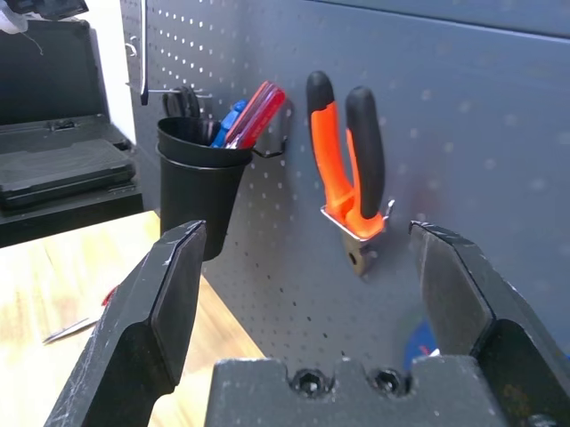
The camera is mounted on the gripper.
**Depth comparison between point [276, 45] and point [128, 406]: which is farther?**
Looks like point [276, 45].

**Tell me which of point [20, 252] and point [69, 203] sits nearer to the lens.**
Point [20, 252] is in front.

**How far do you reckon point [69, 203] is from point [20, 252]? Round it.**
That's roughly 0.36 m.

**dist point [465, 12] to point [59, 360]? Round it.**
Around 0.54 m.

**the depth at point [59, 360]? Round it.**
Somewhere near 0.44 m.

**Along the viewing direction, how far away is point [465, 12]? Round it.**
Somewhere near 0.18 m.

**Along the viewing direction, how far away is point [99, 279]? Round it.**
The depth is 0.56 m.

